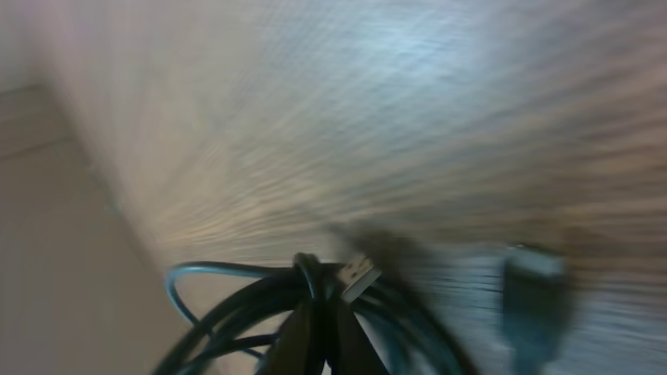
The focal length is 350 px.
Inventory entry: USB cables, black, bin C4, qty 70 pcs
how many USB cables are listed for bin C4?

Bin C4 is listed with 70 pcs.

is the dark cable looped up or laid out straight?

It's looped up in a bunch.

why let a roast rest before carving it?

Resting lets the juices settle so less runs out when you cut it.

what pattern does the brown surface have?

Streaky wood grain

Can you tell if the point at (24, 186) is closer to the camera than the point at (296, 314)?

nope

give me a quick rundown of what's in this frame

A dark cable is bunched in loops at the bottom, with a small silvery rectangular piece sticking out near the top of the bundle. It's over a brown wood-grain surface, with another dark, blurry object at the lower right and a plain beige area on the left. The whole shot is fairly soft and tilted.

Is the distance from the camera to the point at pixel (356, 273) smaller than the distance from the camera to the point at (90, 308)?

yep

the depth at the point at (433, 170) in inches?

Measured from the camera, the point at (433, 170) is 3.2 inches away.

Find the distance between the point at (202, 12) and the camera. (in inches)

From the viewpoint of this photo, the point at (202, 12) is 4.8 inches away.

